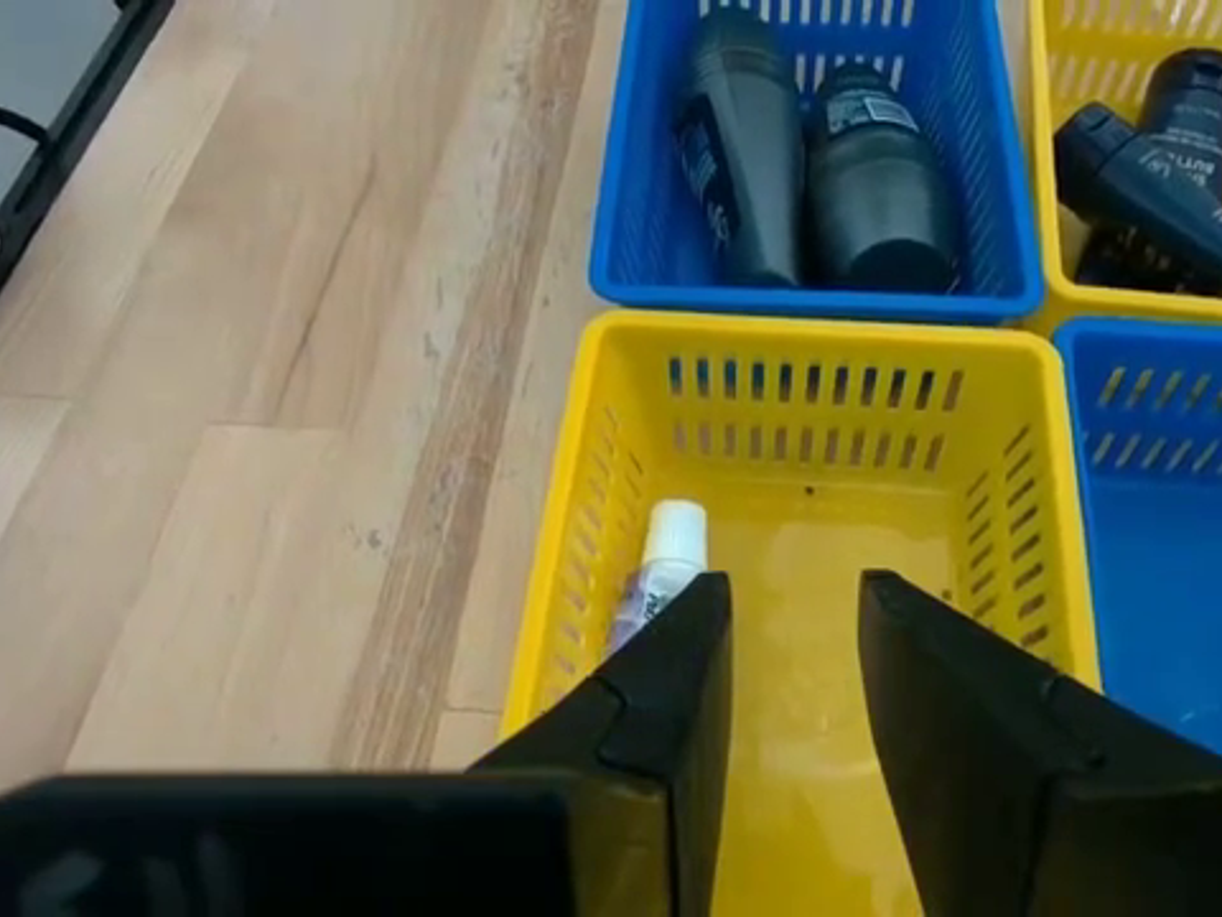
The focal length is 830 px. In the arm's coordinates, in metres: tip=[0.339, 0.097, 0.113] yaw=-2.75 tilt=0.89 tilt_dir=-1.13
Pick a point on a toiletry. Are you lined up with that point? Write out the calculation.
Toiletry: pixel (739, 128)
Where the gripper would land if it went straight down: (778, 766)
Gap right in the image: about -0.007 m
Gap up in the image: about 0.174 m
Image right, in the arm's axes = (cos(yaw), sin(yaw)) = (cos(-2.75), sin(-2.75)) = (-0.924, -0.382)
Image up, in the arm's axes = (-sin(yaw), cos(yaw)) = (0.382, -0.924)
Move = gap right * image right + gap up * image up = -0.007 * (-0.924, -0.382) + 0.174 * (0.382, -0.924) = (0.073, -0.158) m
Goal = tip + move = (0.339, 0.097) + (0.073, -0.158) = (0.412, -0.061) m
Length of the move = sqrt(0.073^2 + (-0.158)^2) = 0.174 m
Lined up (within 0.02 m)? 0.174 >= 0.02, so no
